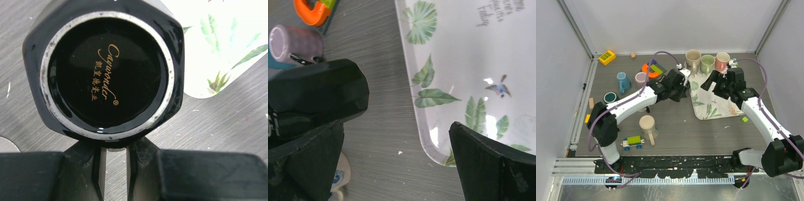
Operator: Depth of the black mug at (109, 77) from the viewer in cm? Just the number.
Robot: 7.4
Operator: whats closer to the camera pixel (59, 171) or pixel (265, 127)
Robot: pixel (59, 171)
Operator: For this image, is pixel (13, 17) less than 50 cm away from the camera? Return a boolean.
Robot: true
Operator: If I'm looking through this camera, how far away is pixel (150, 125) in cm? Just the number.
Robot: 8.2
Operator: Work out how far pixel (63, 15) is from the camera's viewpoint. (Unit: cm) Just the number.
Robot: 6.1
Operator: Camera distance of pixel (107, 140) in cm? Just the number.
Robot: 8.2
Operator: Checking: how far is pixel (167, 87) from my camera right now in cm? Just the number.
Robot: 7.6
